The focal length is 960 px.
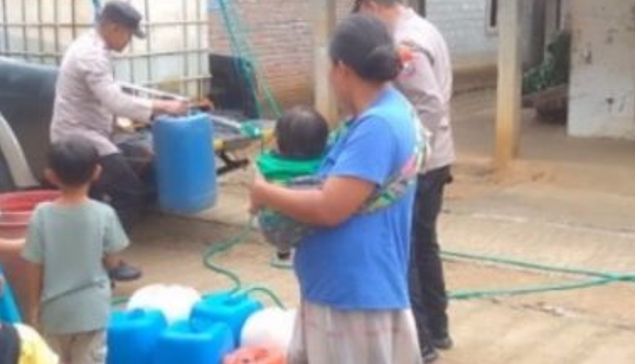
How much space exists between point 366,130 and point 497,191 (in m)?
6.25

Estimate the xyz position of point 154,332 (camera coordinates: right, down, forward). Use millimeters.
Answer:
(-658, 607, 3818)

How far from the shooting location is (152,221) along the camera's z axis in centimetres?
749

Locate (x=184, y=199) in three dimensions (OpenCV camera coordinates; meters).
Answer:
(-0.80, 0.11, 5.71)

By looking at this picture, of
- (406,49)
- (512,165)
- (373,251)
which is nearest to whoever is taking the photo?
(373,251)

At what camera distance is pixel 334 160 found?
9.43 ft

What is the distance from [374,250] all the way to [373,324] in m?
0.23

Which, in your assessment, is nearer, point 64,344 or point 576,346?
point 64,344

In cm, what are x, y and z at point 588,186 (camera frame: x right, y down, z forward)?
(244, 4, 880)

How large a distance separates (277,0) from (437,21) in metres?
4.43

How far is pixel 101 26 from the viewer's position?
16.8 feet

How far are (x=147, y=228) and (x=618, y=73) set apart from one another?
5.61 m

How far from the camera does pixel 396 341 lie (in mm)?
3027

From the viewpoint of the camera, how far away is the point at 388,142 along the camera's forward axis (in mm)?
2784

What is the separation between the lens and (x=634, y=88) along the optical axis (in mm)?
10280

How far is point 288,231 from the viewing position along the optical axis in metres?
2.92

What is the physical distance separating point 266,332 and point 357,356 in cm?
96

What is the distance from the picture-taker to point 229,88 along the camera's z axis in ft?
24.5

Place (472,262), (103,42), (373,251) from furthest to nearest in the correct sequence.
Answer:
(472,262) → (103,42) → (373,251)

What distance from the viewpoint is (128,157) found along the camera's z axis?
19.4 feet

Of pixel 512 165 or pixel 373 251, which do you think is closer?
pixel 373 251

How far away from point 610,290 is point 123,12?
3.25 metres

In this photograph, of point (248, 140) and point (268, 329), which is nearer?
point (268, 329)
